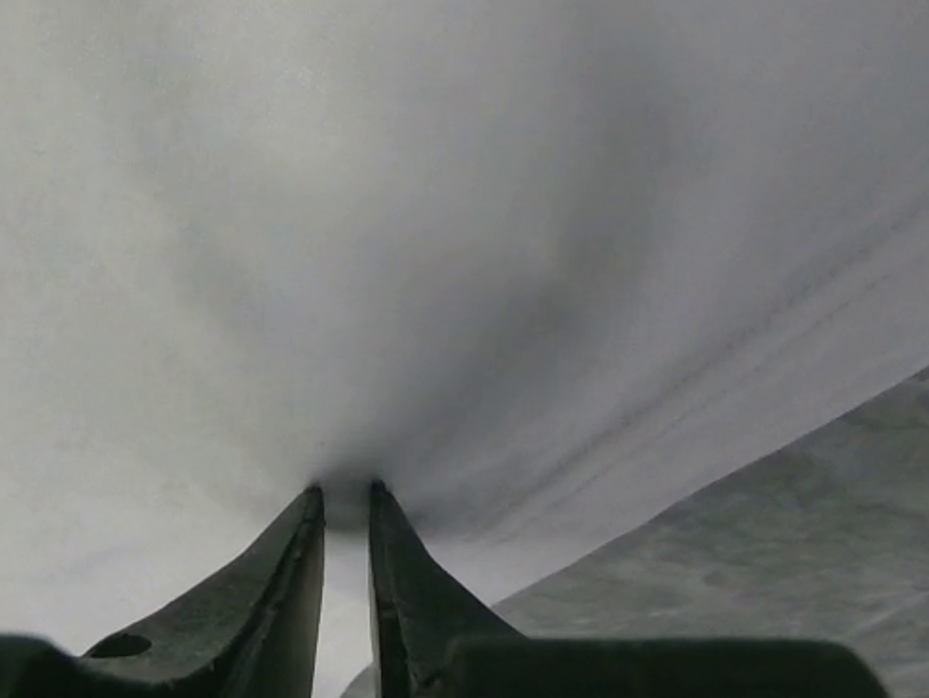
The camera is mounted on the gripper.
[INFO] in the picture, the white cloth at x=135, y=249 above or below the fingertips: Above.
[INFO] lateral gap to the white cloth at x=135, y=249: 2.8 cm left.
